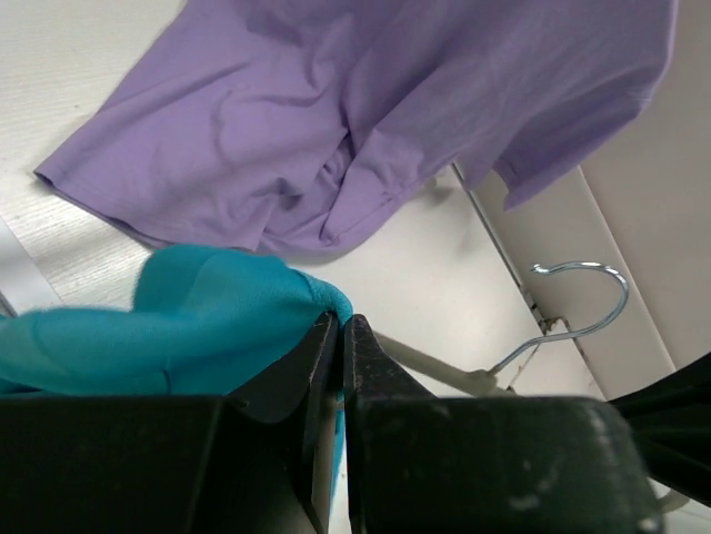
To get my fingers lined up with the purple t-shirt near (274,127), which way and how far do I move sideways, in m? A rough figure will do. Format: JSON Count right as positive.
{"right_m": -0.09}

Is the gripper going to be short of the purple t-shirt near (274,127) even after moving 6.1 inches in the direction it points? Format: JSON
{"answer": true}

